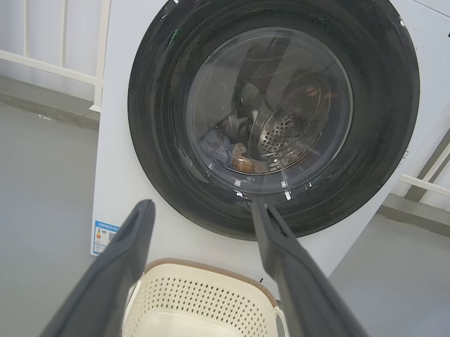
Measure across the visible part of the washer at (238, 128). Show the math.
True size ≈ 57.4 cm
Endpoints: (100, 117), (421, 144)
Size in pixels = √((421 - 100)² + (144 - 117)²) = 322 px
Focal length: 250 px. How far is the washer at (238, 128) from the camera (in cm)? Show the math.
Distance = focal length × true size / size in pixels = 250 × 57.4 / 322 = 44.6 cm
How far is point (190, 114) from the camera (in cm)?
44.6
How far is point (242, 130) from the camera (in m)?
0.47
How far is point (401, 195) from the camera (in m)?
1.42
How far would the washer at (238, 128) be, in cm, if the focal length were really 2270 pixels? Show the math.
Distance = focal length × true size / size in pixels = 2270 × 57.4 / 322 = 404.7 cm
